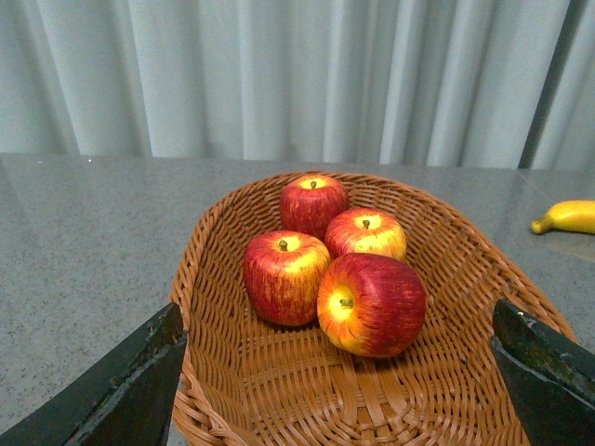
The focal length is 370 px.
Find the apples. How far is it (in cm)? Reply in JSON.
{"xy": [372, 301], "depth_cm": 22.0}
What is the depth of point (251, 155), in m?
0.65
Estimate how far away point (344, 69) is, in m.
0.58
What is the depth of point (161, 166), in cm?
61.6
